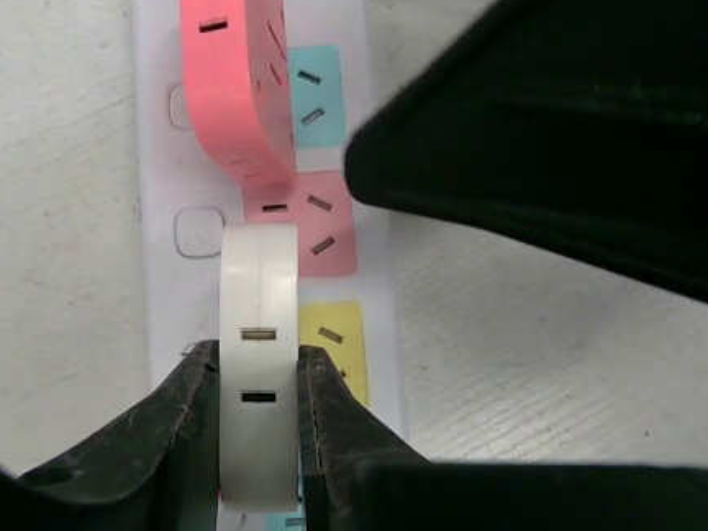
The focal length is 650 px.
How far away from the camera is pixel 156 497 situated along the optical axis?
0.061m

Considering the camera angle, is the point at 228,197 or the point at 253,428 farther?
the point at 228,197

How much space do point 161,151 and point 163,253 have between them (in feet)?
0.124

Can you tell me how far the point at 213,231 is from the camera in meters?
0.230

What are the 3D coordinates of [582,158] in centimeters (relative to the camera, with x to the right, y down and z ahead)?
(3.7, -1.7, 10.9)

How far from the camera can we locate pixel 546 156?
11.2 centimetres

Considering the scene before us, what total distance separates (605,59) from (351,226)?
120 millimetres

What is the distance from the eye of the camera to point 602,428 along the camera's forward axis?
23.8 cm

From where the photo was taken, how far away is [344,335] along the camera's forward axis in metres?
0.208

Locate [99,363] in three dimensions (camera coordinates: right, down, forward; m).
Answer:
(-0.090, 0.035, 0.219)

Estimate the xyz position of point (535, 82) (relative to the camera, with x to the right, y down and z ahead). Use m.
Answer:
(0.029, -0.029, 0.108)

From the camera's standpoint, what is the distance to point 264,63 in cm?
16.3

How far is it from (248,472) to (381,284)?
4.14 inches

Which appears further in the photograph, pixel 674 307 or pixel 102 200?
pixel 674 307

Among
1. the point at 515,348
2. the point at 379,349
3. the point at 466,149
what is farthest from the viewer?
the point at 515,348

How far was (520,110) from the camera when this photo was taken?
11.1 cm

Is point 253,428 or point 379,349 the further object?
point 379,349

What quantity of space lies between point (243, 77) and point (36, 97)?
128 mm

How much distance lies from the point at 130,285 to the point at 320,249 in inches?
2.81

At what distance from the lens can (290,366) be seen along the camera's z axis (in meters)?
0.129

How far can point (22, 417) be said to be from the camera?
0.699ft

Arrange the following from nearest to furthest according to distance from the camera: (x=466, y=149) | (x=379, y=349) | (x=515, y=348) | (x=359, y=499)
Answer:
(x=359, y=499) → (x=466, y=149) → (x=379, y=349) → (x=515, y=348)
